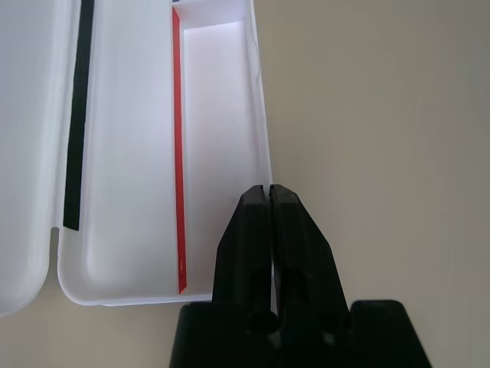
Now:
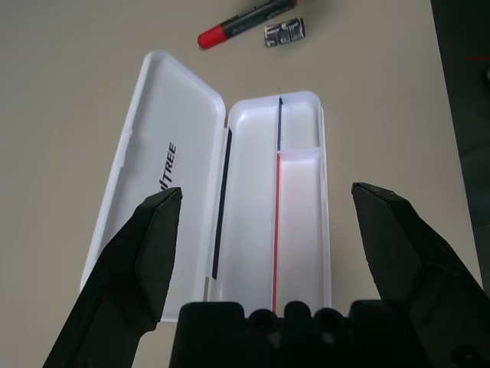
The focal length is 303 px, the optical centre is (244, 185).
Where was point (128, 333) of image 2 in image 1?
on the gripper
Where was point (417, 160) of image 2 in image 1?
out of view
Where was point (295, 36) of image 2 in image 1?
out of view
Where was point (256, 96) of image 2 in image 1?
out of view
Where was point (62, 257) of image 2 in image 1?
out of view
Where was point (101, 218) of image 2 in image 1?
out of view
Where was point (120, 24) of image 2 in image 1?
out of view
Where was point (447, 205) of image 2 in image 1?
out of view
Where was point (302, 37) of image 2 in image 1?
out of view
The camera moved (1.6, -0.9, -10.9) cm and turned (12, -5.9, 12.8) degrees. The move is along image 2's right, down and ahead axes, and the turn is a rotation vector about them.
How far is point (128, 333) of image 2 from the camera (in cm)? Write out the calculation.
Same point in image 1: it moves with the camera, so can't triangulate
Estimated depth ≈ 8.0 cm
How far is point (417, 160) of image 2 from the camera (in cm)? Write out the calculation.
Same point in image 1: out of view, so can't triangulate
Estimated depth ≈ 23.4 cm
